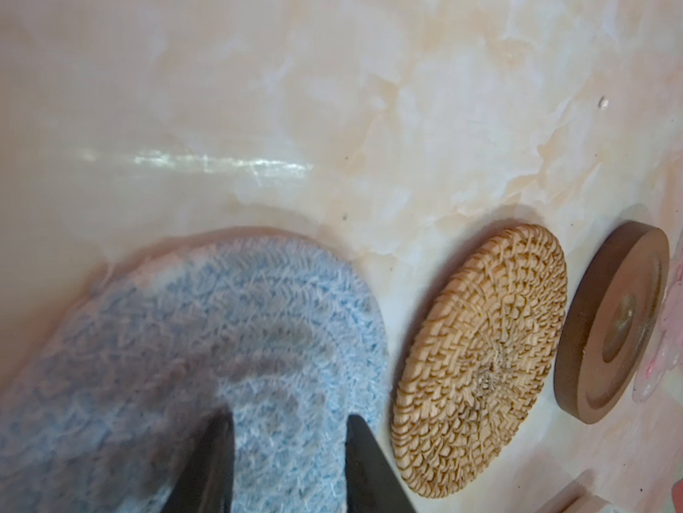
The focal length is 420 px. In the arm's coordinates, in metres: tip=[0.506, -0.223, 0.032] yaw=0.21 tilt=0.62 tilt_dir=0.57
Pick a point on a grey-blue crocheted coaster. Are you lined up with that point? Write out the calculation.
Grey-blue crocheted coaster: at (244, 323)
Going straight down, the gripper lands at: (264, 400)
Gap right in the picture ≈ -0.005 m
Gap up in the picture ≈ 0.021 m
Picture right, in the arm's axes = (cos(yaw), sin(yaw)) = (cos(0.21), sin(0.21)) = (0.978, 0.208)
Picture up, in the arm's axes = (-sin(yaw), cos(yaw)) = (-0.208, 0.978)
Move = gap right × picture right + gap up × picture up = -0.005 × (0.978, 0.208) + 0.021 × (-0.208, 0.978) = (-0.009, 0.019) m
Goal = tip + move = (0.506, -0.223) + (-0.009, 0.019) = (0.497, -0.204) m
Distance to move = √((-0.009)² + 0.019²) = 0.021 m
Lined up (within 0.02 m)? 0.021 ≥ 0.02, so no
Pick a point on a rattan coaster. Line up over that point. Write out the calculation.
Rattan coaster: at (484, 347)
Going straight down, the gripper lands at: (264, 400)
Gap right in the picture ≈ 0.098 m
Gap up in the picture ≈ -0.022 m (measured in the arm's xy plane; from this camera angle, the point appears above the landing spot)
Picture right, in the arm's axes = (cos(yaw), sin(yaw)) = (cos(0.21), sin(0.21)) = (0.978, 0.208)
Picture up, in the arm's axes = (-sin(yaw), cos(yaw)) = (-0.208, 0.978)
Move = gap right × picture right + gap up × picture up = 0.098 × (0.978, 0.208) + (-0.022) × (-0.208, 0.978) = (0.100, -0.001) m
Goal = tip + move = (0.506, -0.223) + (0.100, -0.001) = (0.606, -0.224) m
Distance to move = √(0.100² + (-0.001)²) = 0.100 m
Lined up already (within 0.02 m)? 0.100 ≥ 0.02, so no
